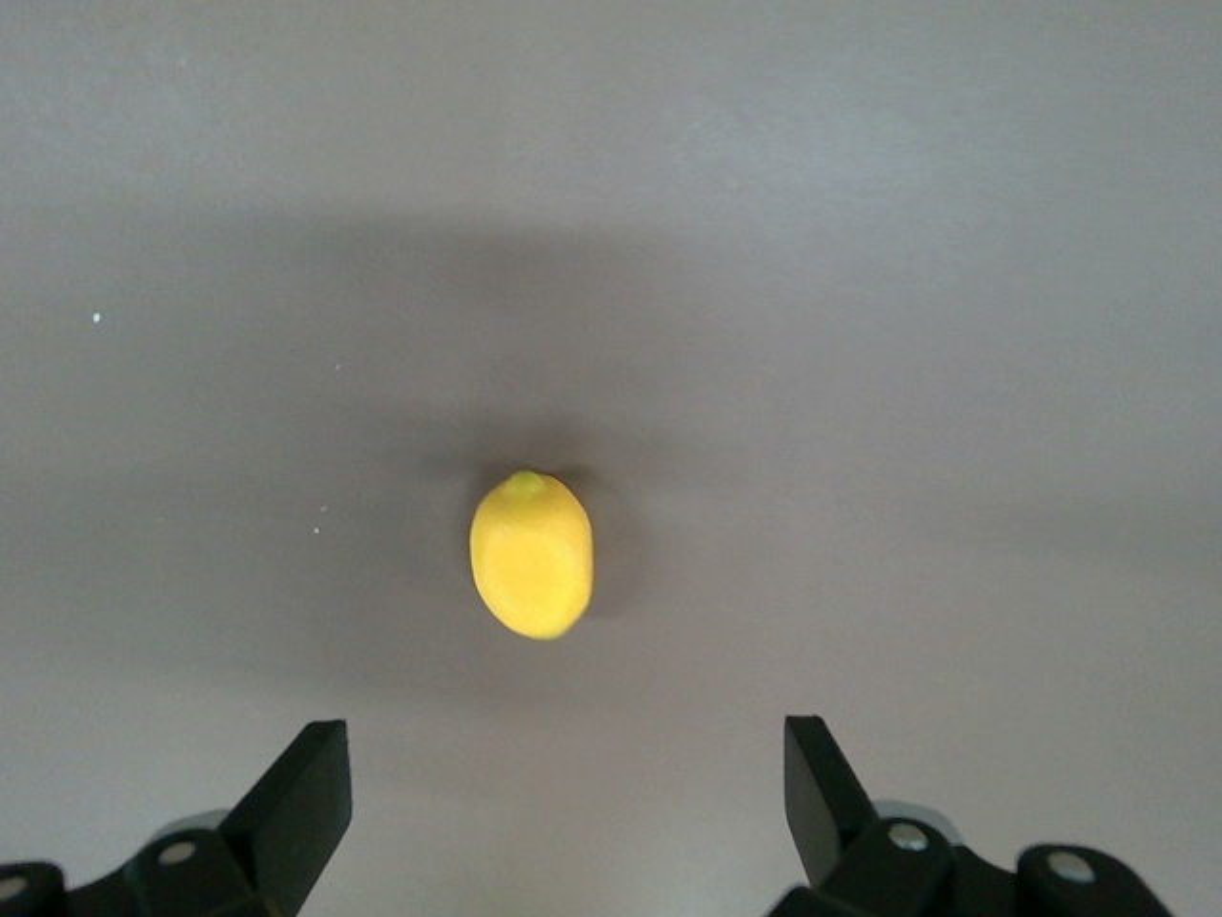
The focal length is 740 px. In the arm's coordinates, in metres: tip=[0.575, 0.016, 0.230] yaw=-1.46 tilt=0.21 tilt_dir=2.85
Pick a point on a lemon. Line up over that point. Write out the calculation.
Lemon: at (531, 539)
Going straight down, the gripper lands at: (628, 436)
Error right in the image ≈ -0.043 m
Error up in the image ≈ -0.036 m
Image right, in the arm's axes = (cos(yaw), sin(yaw)) = (cos(-1.46), sin(-1.46)) = (0.111, -0.994)
Image up, in the arm's axes = (-sin(yaw), cos(yaw)) = (0.994, 0.111)
Move = error right × image right + error up × image up = -0.043 × (0.111, -0.994) + (-0.036) × (0.994, 0.111) = (-0.041, 0.039) m
Target = tip + move = (0.575, 0.016) + (-0.041, 0.039) = (0.534, 0.055) m
Distance to move = √((-0.041)² + 0.039²) = 0.057 m
Lined up already (within 0.02 m)? 0.057 ≥ 0.02, so no
